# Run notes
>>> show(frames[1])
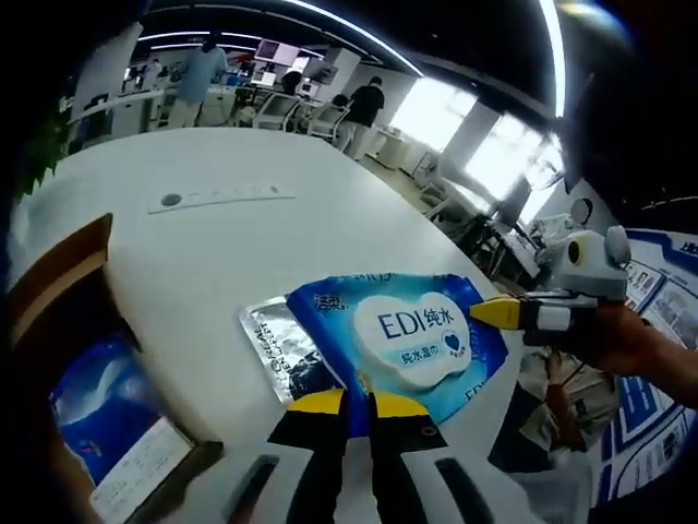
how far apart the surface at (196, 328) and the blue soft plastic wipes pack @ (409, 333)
My estimate is 0.204 m.
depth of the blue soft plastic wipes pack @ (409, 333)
I'd estimate 0.145 m.
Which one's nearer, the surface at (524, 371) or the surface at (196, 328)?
Pretty sure it's the surface at (196, 328).
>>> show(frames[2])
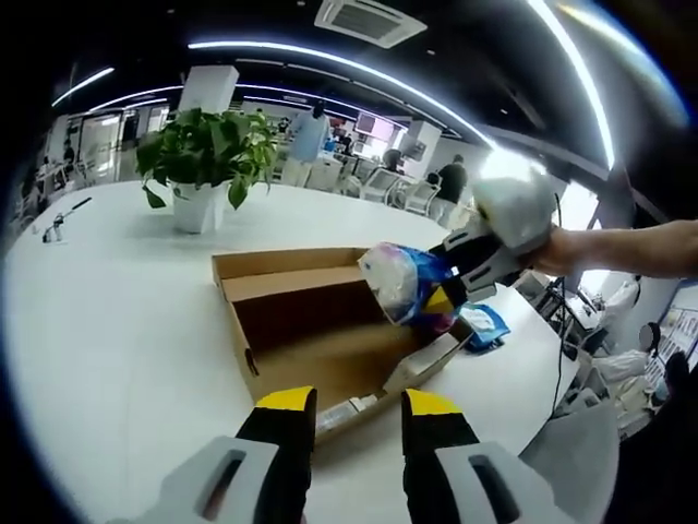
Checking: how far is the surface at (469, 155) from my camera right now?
It's about 4.235 m away.
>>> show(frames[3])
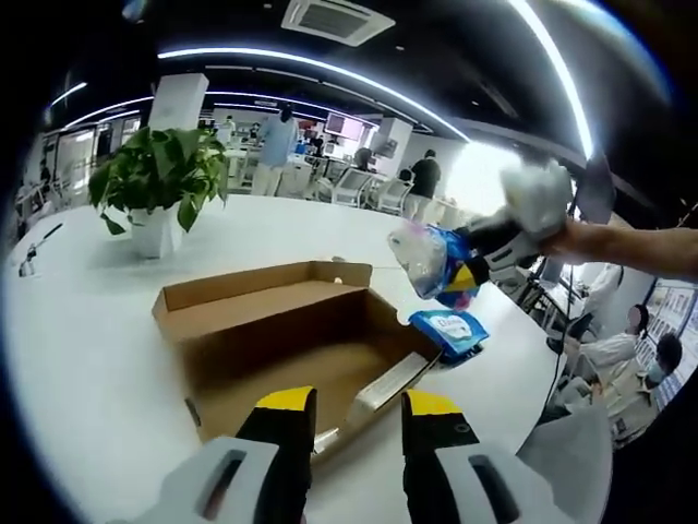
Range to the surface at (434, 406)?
Around 0.086 m.
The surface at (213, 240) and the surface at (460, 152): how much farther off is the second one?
Something like 3.589 m.
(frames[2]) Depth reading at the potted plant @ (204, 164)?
It's 0.317 m away.
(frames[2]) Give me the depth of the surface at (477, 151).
About 4.068 m.
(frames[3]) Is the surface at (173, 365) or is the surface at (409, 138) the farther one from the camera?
My answer is the surface at (409, 138).
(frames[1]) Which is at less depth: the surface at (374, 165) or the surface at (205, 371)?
The closer one is the surface at (205, 371).
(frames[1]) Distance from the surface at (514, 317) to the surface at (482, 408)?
It comes to 0.207 m.
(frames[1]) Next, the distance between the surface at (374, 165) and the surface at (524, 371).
My estimate is 3.655 m.
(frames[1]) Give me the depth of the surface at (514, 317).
The depth is 0.164 m.
